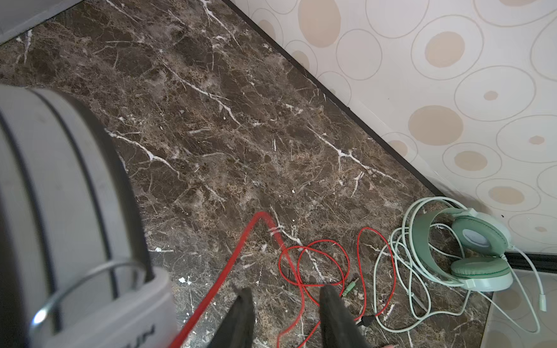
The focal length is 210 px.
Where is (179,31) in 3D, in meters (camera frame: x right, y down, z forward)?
(-0.219, -0.297, 0.487)

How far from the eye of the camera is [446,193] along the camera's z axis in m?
0.56

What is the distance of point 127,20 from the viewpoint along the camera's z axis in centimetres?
46.7

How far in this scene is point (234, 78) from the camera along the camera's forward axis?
48.9 centimetres

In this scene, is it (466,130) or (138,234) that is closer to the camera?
(138,234)

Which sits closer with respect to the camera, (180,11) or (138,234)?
(138,234)

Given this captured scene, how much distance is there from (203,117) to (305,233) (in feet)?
1.01

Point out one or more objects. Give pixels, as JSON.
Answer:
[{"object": "red cord", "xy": [233, 259]}]

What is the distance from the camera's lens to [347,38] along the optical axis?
0.45 metres

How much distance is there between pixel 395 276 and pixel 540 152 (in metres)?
0.34

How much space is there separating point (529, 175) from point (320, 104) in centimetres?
44.2

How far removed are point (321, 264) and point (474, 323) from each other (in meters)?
0.39

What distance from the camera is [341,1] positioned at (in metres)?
0.41

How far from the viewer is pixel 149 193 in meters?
0.40

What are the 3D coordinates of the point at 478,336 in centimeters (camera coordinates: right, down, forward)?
(45.6, 34.6, 46.2)

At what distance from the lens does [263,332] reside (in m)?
0.38

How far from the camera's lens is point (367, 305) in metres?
0.43

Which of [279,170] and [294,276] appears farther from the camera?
[279,170]
